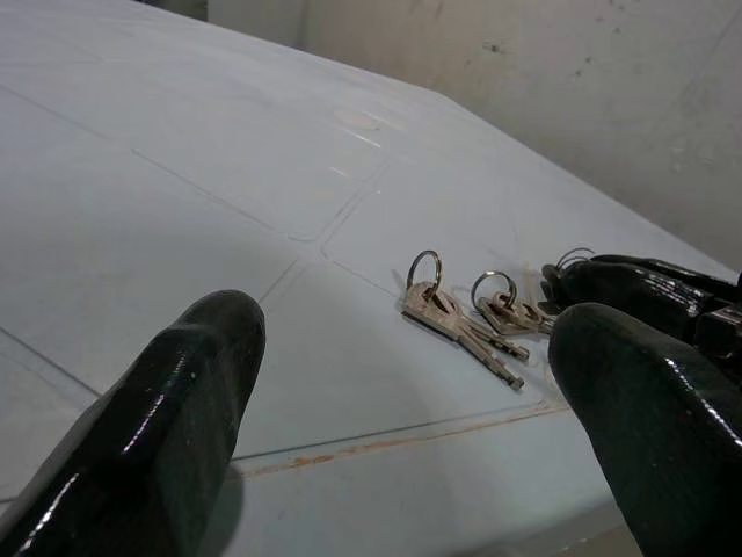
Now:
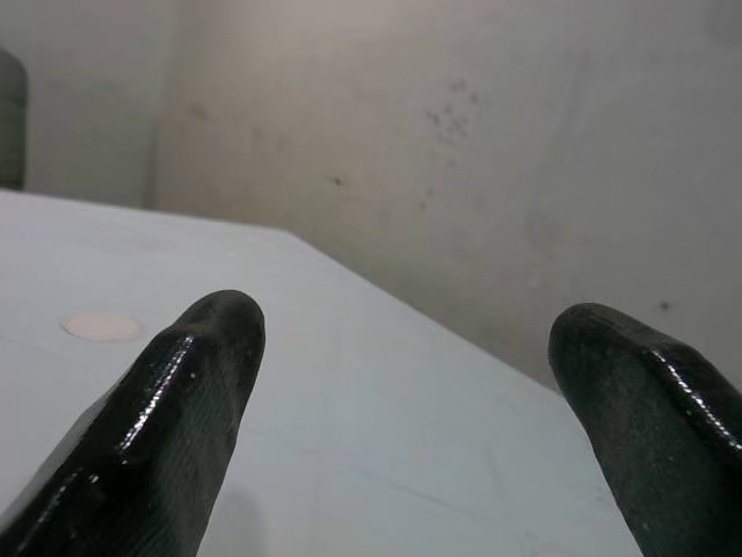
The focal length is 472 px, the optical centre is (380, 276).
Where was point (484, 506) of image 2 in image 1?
hidden
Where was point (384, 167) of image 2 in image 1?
[544, 37]
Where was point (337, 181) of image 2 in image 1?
[493, 49]
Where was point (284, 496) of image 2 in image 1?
[514, 226]
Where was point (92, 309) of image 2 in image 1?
[344, 110]
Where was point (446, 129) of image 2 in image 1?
[619, 0]
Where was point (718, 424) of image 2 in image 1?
on the gripper
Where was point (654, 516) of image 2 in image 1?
on the gripper
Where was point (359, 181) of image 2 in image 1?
[516, 50]
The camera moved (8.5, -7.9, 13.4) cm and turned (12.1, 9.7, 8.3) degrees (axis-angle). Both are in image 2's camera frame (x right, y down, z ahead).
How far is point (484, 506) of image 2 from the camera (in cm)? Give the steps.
In image 1: hidden, so can't triangulate
Estimated depth ≈ 26.5 cm
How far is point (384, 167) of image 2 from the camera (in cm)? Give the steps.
In image 1: (544, 37)
Lens distortion: small
With the camera's turn undone = (544, 37) rotated by (-12.1, -9.7, -8.3) degrees = (425, 145)
Parallax in x = 425 - 384 = 41 px
Pixels from centre = 425 - 380 = 45 px
Depth = (focal length * move right - pixels from centre * move ahead) / parallax = (472 * 8.5 - 45 * 13.4) / 41 = (4012 - 603) / 41 = 3409 / 41 = 83.1 cm
